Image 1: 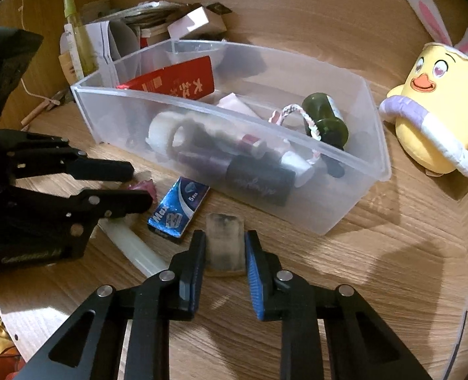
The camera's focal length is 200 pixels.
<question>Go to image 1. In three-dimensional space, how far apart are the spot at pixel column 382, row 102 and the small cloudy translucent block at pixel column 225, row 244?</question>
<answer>26.1 centimetres</answer>
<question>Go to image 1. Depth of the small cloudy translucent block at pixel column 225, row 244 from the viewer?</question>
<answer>11.7 centimetres</answer>
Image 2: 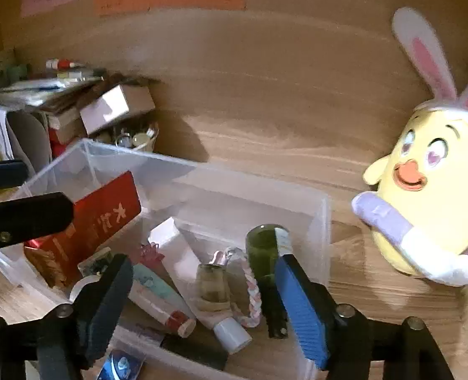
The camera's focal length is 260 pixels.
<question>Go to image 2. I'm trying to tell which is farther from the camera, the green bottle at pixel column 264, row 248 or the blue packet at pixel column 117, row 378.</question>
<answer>The green bottle</answer>
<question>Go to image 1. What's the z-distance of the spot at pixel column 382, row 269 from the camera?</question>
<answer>11.8 centimetres</answer>
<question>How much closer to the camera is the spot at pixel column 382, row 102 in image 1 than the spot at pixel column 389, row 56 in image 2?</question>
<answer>3.1 centimetres</answer>
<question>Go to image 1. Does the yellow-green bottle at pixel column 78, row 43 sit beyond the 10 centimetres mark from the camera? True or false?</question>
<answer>True</answer>
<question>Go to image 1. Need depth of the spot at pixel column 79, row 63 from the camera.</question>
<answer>23.1 centimetres</answer>
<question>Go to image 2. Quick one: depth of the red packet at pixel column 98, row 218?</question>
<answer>21.7 centimetres</answer>
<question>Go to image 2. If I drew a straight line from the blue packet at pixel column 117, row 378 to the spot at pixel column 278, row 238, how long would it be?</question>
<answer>16.5 centimetres</answer>
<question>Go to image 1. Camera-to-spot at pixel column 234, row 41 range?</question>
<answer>29.3 centimetres</answer>
